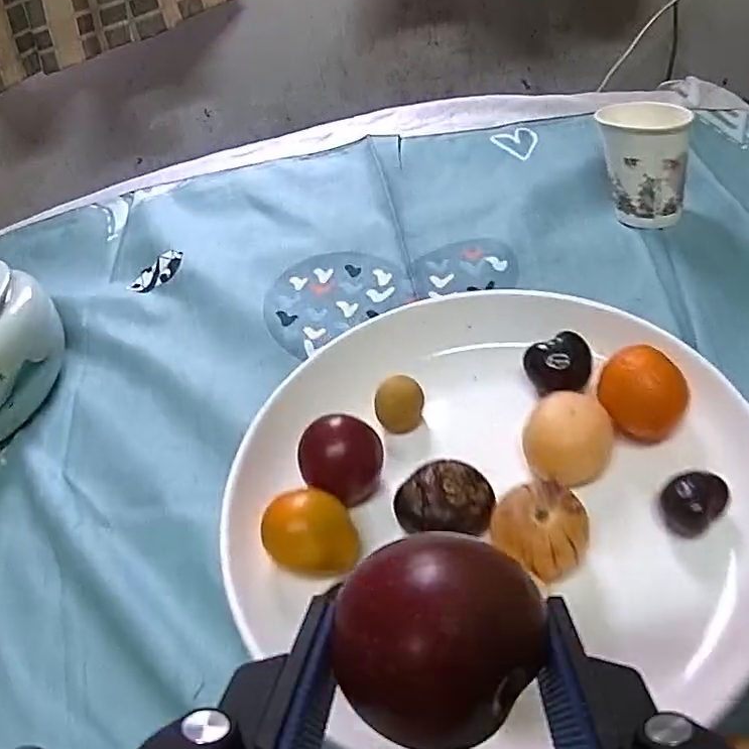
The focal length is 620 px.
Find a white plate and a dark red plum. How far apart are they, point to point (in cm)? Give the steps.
White plate: pixel (698, 611), depth ≈ 24.8 cm
Dark red plum: pixel (438, 641), depth ≈ 9.5 cm
Difference in the image plane ≈ 12.1 cm
Depth difference = 24.8 - 9.5 = 15.3 cm
Straight-line distance = √(difference in the image plane² + depth difference²) = √(12.1² + 15.3²) = 19.5 cm
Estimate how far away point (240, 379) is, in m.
0.35
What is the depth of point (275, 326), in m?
0.38
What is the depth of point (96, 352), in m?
0.38
